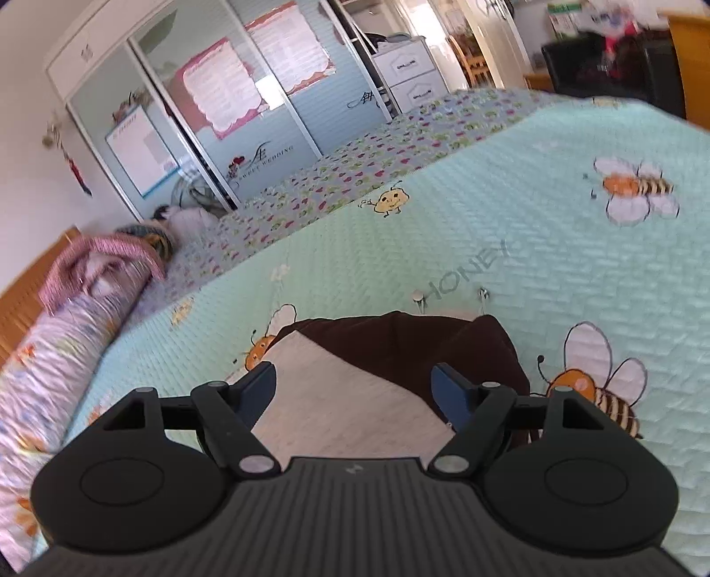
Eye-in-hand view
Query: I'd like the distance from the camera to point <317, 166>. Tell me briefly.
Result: Looks like 119.4 cm.
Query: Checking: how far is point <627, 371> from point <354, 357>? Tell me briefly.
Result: About 22.2 cm, straight-line.
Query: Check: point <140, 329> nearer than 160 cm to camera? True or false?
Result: True.
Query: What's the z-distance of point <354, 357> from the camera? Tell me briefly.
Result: Roughly 26.1 cm.
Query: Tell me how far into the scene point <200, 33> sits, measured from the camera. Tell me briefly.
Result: 149.1 cm, roughly.
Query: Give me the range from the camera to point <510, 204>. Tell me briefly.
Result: Estimated at 42.2 cm.
